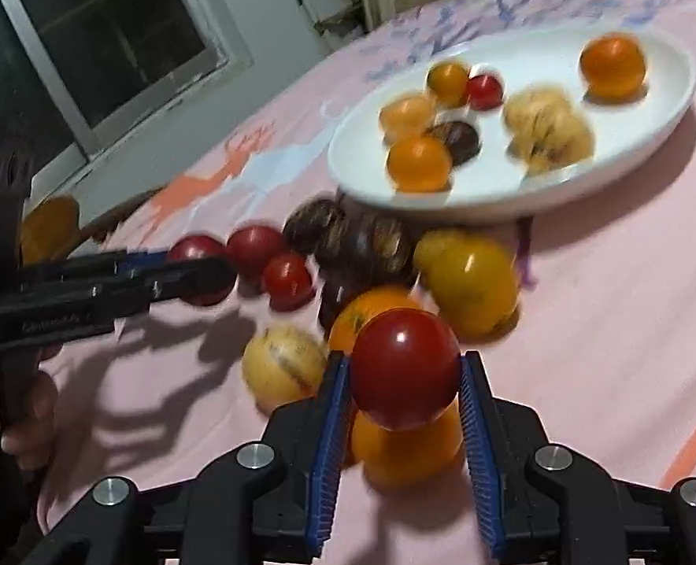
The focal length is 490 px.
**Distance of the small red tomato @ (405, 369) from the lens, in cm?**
Close to 11.0 cm.

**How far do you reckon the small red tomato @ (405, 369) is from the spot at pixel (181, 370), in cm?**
approx 20.5 cm

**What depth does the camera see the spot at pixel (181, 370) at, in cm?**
It's 27.8 cm away.

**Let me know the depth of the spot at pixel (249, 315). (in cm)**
Depth: 28.9 cm.

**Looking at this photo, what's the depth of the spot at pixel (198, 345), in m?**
Somewhere near 0.289 m.

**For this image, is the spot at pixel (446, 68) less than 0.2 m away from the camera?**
no

